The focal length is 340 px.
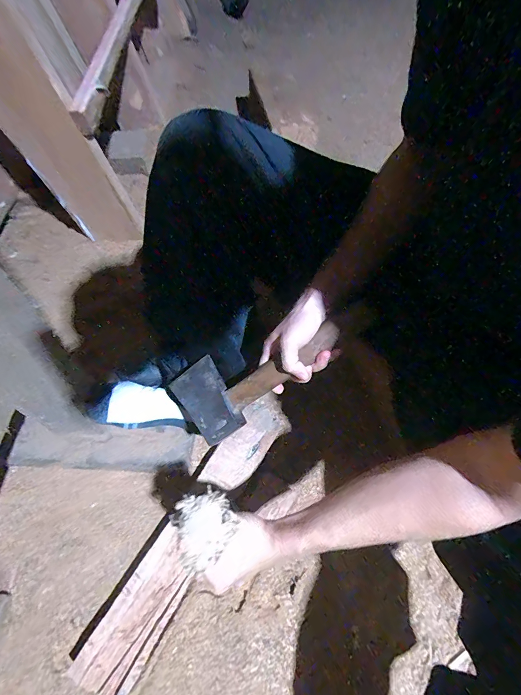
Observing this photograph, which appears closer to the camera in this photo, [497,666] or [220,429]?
[497,666]

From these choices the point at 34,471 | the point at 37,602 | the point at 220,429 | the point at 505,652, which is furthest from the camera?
the point at 34,471

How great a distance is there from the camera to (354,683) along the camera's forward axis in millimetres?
466

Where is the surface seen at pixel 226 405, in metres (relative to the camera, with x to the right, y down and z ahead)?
(-0.044, 0.076, 0.451)

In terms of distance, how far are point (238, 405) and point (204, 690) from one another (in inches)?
14.97

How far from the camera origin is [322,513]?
0.360m

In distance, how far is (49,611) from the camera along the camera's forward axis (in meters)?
0.497

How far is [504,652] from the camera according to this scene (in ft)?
0.986

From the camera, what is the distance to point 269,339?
43.1 cm

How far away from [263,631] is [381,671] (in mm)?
166

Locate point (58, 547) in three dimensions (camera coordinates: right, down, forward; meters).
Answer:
(-0.315, 0.313, 0.535)

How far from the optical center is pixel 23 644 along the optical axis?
47.5 centimetres

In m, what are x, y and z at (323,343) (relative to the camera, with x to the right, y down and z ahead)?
(0.075, -0.005, 0.411)

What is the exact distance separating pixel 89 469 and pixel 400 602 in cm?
53.3

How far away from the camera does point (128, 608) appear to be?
1.557ft

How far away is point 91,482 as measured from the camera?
1.902 feet

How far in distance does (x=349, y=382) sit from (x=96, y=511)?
491mm

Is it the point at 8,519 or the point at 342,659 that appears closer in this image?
the point at 342,659

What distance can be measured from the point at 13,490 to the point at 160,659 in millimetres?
340

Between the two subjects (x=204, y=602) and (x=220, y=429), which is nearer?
(x=220, y=429)

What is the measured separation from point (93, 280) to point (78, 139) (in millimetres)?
184

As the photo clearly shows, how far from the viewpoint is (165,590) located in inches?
19.33

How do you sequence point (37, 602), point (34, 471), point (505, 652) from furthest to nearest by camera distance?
1. point (34, 471)
2. point (37, 602)
3. point (505, 652)
